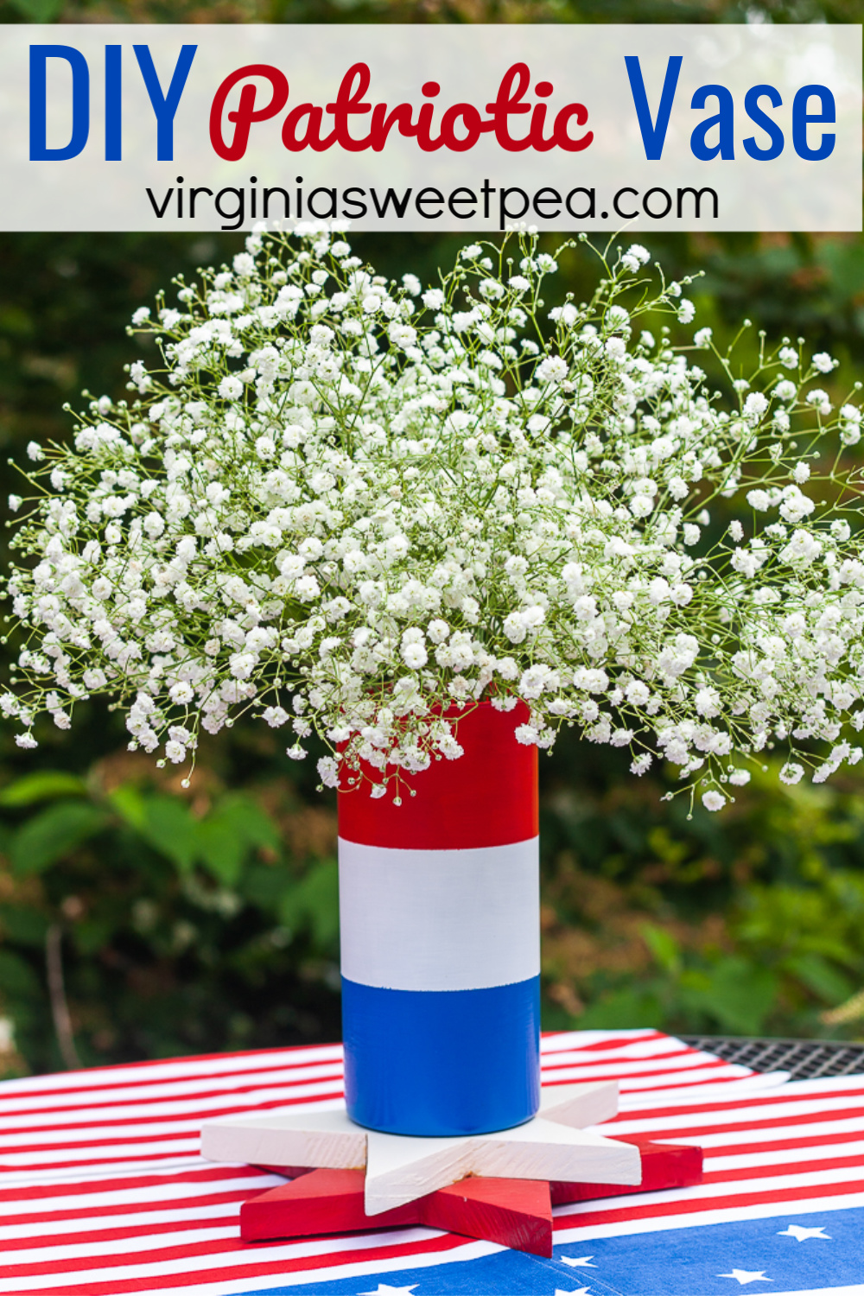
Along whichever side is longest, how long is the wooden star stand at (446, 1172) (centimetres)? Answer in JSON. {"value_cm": 18.0}
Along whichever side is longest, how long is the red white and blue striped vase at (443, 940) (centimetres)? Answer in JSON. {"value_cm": 15.5}
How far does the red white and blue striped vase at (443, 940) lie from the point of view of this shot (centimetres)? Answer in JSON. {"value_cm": 74.3}
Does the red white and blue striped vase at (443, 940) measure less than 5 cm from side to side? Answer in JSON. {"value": false}
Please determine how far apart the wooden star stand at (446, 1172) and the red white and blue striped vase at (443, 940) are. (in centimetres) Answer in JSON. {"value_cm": 8.4}
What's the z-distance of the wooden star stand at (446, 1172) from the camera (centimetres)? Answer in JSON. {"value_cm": 73.9}
